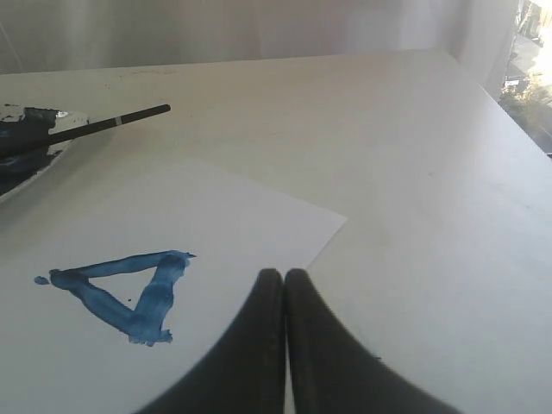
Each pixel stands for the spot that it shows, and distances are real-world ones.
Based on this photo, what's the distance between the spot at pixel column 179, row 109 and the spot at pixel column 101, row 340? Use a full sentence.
The straight-line distance between the spot at pixel column 179, row 109 and the spot at pixel column 101, row 340 is 35.1 cm.

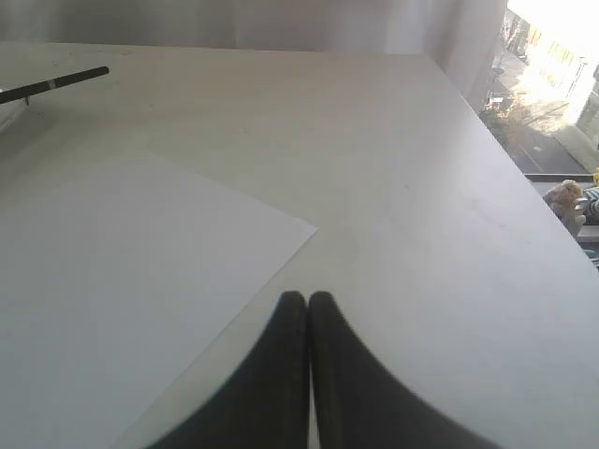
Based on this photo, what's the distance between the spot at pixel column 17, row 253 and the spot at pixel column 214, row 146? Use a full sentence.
The straight-line distance between the spot at pixel column 17, row 253 and the spot at pixel column 214, row 146 is 20.1 cm.

